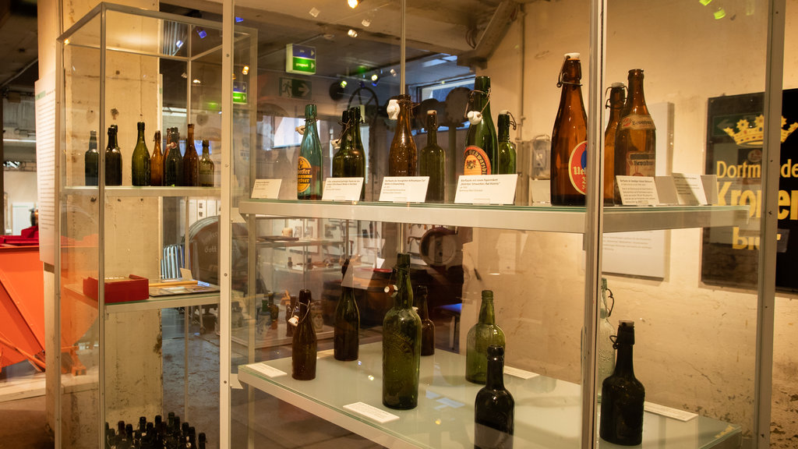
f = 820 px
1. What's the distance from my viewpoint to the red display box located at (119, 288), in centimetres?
Approximately 262.0 cm.
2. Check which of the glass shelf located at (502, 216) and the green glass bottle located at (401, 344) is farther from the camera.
My answer is the green glass bottle.
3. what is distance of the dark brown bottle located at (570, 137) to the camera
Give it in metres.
1.458 m or so.
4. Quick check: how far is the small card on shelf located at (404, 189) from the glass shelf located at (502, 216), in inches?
They're about 12.4 in apart.
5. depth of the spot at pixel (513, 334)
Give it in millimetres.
I'd say 1663 mm.
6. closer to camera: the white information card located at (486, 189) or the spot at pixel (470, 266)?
Closer: the white information card located at (486, 189)
